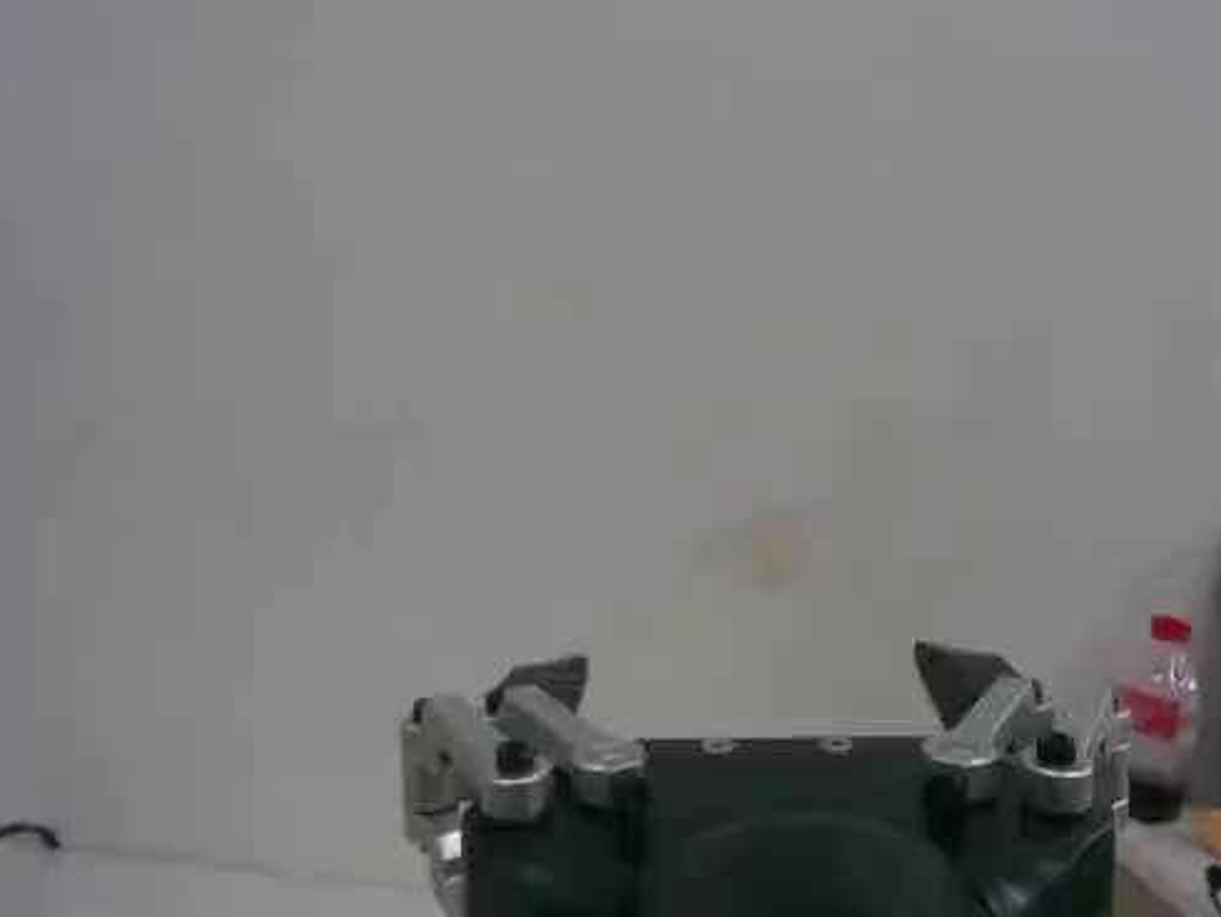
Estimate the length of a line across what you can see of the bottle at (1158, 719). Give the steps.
Actual size ≈ 15.8 cm
Edges: (1158, 614), (1158, 821)
Size in pixels = 821 − 614 = 207 px
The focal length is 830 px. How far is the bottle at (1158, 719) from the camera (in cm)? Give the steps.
Depth = focal length × actual size ÷ size in pixels = 830 × 15.8 ÷ 207 = 63.4 cm
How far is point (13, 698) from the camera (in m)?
0.63
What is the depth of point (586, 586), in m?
0.66
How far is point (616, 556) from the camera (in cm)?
66.0
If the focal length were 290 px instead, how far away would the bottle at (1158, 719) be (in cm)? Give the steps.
Depth = focal length × actual size ÷ size in pixels = 290 × 15.8 ÷ 207 = 22.1 cm
